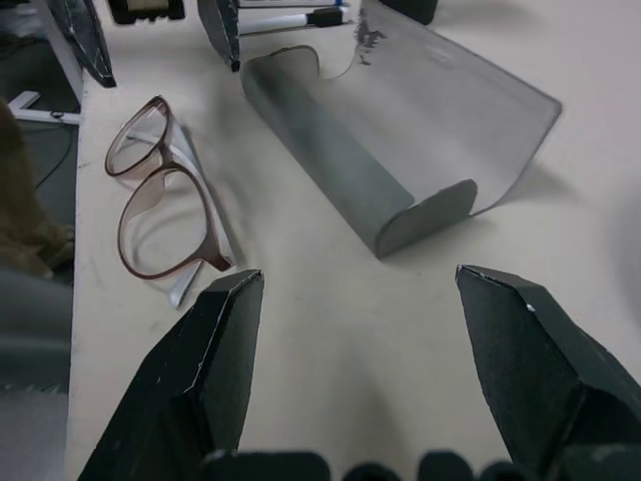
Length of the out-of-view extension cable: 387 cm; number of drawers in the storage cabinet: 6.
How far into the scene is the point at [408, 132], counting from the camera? 9.2in
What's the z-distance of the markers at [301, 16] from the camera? 13.0in
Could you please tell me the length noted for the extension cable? 387 cm
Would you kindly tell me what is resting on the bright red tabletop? The tabletop is actually a pale off-white rather than bright red, and a pair of glasses and a grey holder are among the things resting on it.
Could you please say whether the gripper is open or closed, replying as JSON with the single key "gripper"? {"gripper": "open"}
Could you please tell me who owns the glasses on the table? I'm sorry, but the photo can't tell me who owns the glasses.
